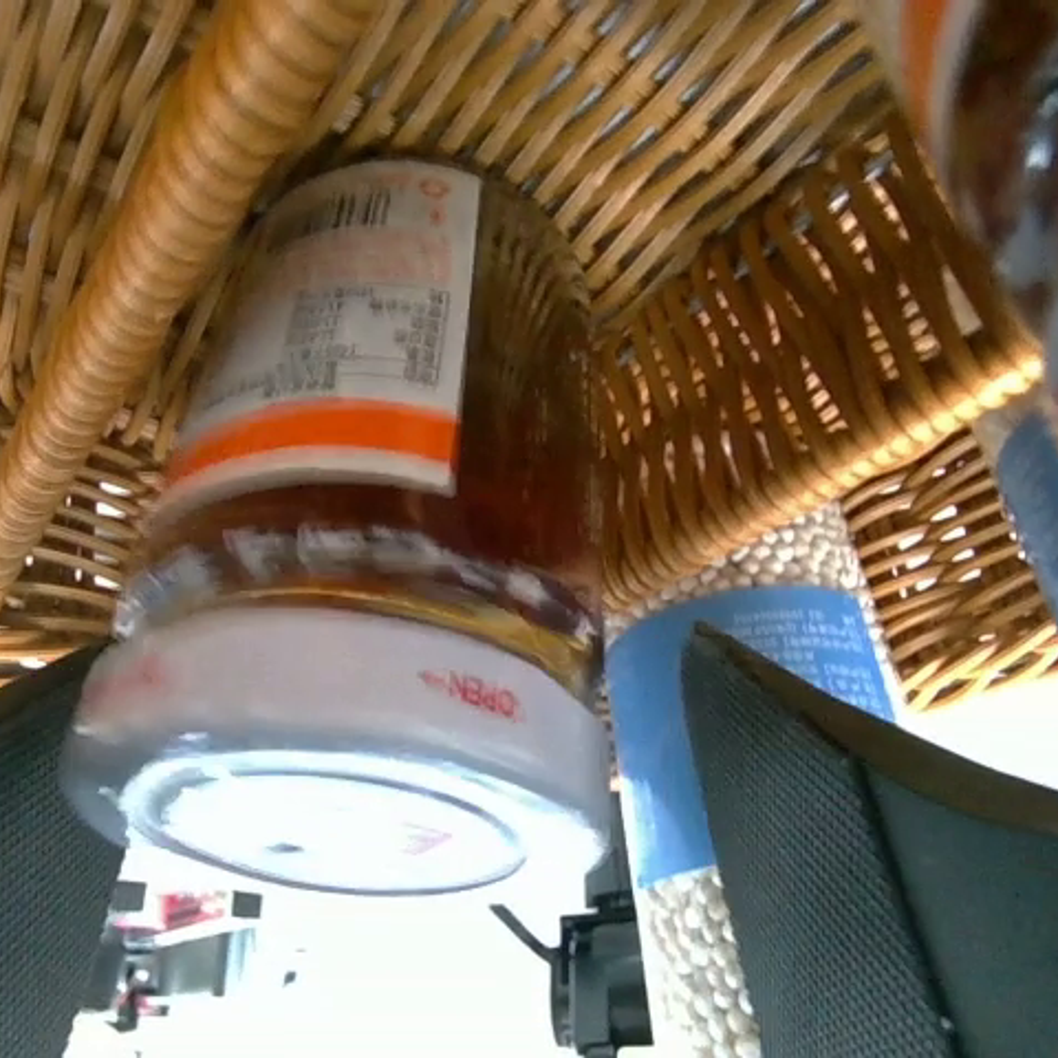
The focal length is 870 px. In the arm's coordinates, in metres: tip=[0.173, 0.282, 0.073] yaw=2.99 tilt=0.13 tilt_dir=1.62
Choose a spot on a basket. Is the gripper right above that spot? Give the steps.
Basket: at (7, 192)
Where the gripper would land: (424, 637)
Offset right in the picture: about -0.065 m
Offset up in the picture: about 0.049 m
Picture right, in the arm's axes = (cos(yaw), sin(yaw)) = (cos(2.99), sin(2.99)) = (-0.989, 0.151)
Picture up, in the arm's axes = (-sin(yaw), cos(yaw)) = (-0.151, -0.989)
Move = offset right * picture right + offset up * picture up = -0.065 * (-0.989, 0.151) + 0.049 * (-0.151, -0.989) = (0.057, -0.058) m
New position = tip + move = (0.173, 0.282) + (0.057, -0.058) = (0.230, 0.224) m
Length of the move = sqrt(0.057^2 + (-0.058)^2) = 0.081 m
Lined up (within 0.02 m)? 0.081 >= 0.02, so no
